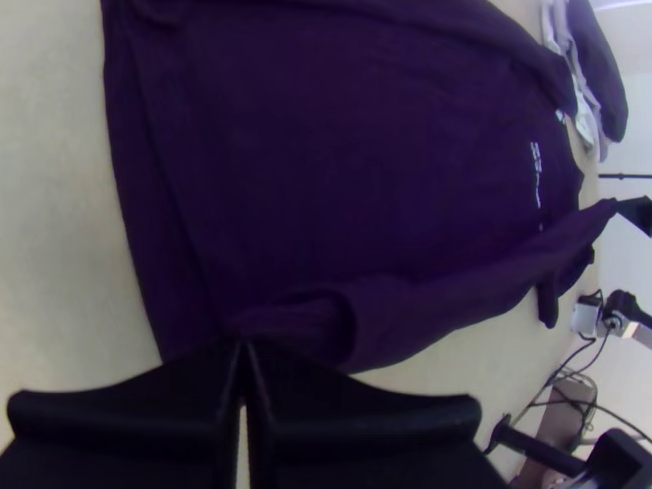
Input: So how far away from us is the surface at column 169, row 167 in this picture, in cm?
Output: 15.2 cm
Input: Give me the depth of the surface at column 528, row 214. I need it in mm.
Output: 350 mm
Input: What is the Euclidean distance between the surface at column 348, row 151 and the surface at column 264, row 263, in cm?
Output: 8.6 cm
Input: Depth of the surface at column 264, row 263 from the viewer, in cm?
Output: 17.9 cm
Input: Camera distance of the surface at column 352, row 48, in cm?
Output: 20.5 cm
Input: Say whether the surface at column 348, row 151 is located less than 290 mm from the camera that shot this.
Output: yes
